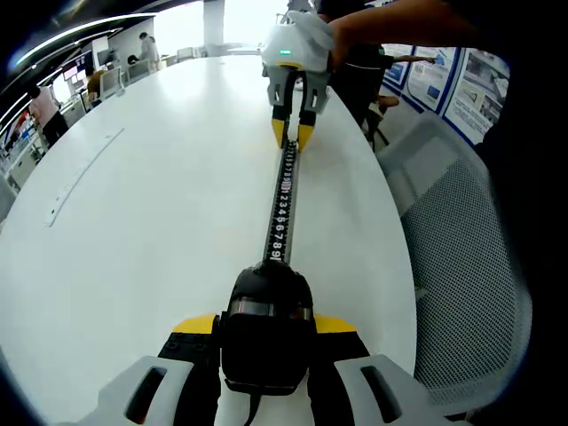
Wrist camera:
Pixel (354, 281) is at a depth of 6.8 in.
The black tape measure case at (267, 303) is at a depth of 3.0 in.
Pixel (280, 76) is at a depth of 8.1 in.
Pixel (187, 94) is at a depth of 17.0 in.
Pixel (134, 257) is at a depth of 6.3 in.
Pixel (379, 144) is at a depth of 66.3 in.
